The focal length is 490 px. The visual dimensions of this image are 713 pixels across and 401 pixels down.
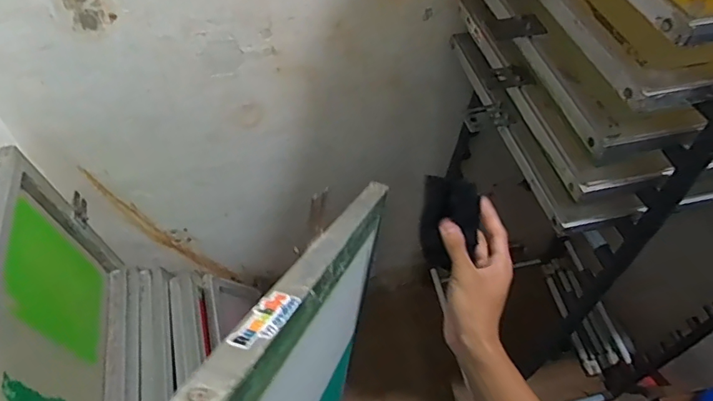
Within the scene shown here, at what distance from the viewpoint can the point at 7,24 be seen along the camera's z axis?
790 mm

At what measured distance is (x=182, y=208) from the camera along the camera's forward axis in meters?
1.24

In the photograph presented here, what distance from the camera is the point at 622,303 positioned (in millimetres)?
1501

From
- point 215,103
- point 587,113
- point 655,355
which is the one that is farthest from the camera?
point 655,355

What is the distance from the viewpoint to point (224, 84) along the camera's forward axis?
0.98 metres

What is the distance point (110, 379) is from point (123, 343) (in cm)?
9.5

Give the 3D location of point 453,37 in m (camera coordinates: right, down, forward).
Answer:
(0.193, -0.325, 0.966)

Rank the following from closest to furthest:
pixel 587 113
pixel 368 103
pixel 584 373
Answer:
pixel 587 113
pixel 368 103
pixel 584 373

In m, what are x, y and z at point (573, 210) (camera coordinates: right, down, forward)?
(0.333, 0.016, 0.746)

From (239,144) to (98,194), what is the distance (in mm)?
354

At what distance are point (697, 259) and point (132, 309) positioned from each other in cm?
143.6

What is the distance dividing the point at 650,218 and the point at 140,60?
2.899 feet

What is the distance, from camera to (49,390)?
0.87 meters

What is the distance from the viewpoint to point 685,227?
1.22 meters

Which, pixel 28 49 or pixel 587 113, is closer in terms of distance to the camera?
pixel 587 113

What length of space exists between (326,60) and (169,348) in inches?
31.78

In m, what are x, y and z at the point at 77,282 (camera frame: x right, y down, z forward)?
(-0.615, 0.180, 1.072)

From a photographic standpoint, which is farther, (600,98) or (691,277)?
(691,277)

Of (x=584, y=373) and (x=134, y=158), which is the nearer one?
(x=134, y=158)

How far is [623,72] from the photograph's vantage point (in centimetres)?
52.4

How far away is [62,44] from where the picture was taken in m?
0.83

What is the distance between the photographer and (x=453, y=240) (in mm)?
509

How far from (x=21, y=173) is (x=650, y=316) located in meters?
1.61
